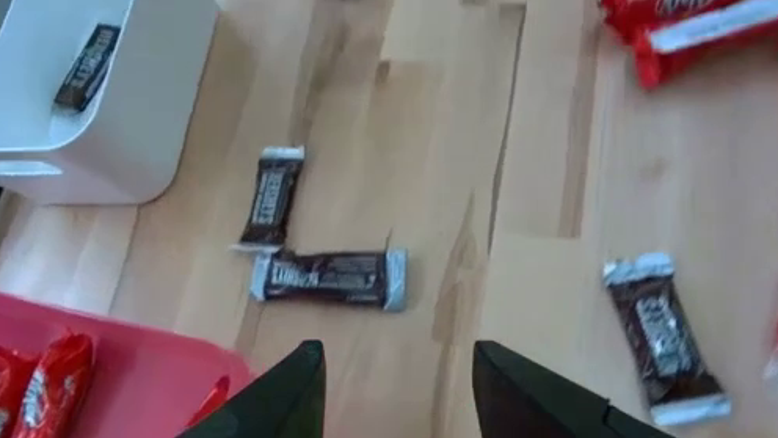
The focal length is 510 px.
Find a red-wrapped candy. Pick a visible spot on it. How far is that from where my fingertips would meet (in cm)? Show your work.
Where the fingertips would meet: pixel (401, 362), depth ≈ 11.0 cm
Red-wrapped candy: pixel (61, 375), depth ≈ 29.0 cm
Ahead = object depth - fingertip depth = 29.0 - 11.0 = 18.0 cm
Right of the fingertips ≈ -17.8 cm
Down from the fingertips ≈ 4.0 cm
Distance = √(ahead² + right² + down²) = √(18.0² + (-17.8)² + 4.0²) = 25.6 cm
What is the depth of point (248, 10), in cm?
37.5
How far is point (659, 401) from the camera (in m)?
0.222
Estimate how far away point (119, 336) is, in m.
0.302
